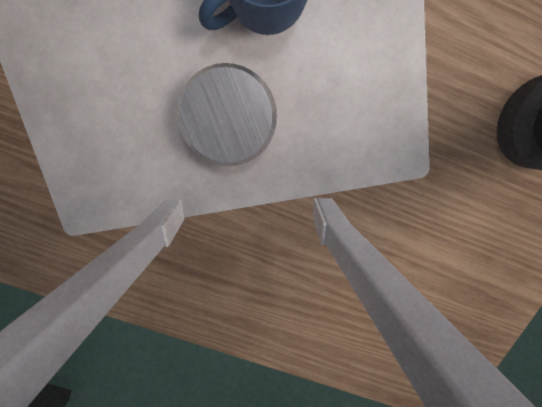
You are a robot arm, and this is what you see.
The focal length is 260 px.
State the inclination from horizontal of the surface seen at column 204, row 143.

0°

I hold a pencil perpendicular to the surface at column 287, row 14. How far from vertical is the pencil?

88°

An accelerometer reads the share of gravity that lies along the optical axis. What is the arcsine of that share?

73°

